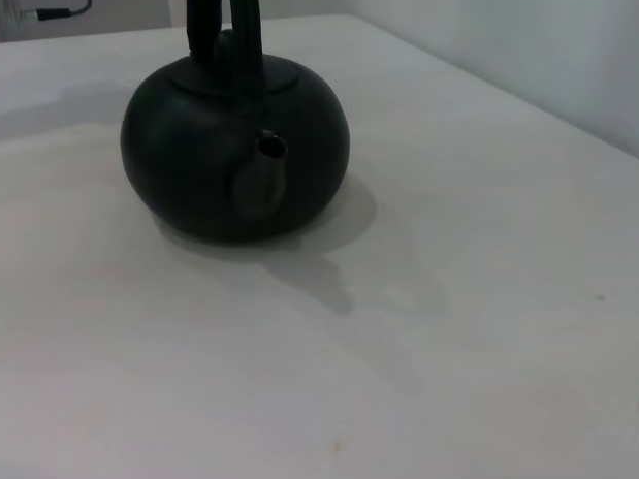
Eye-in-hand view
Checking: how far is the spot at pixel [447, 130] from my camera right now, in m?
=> It's roughly 0.495 meters from the lens.
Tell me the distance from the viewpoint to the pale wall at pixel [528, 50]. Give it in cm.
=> The depth is 54.5 centimeters.
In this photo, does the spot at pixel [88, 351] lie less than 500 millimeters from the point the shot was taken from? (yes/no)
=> Yes
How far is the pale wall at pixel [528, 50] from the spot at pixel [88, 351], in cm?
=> Best guess: 44.1 centimeters.
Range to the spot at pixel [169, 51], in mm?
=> It's roughly 653 millimeters from the lens.
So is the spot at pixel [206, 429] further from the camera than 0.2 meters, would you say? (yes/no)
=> Yes
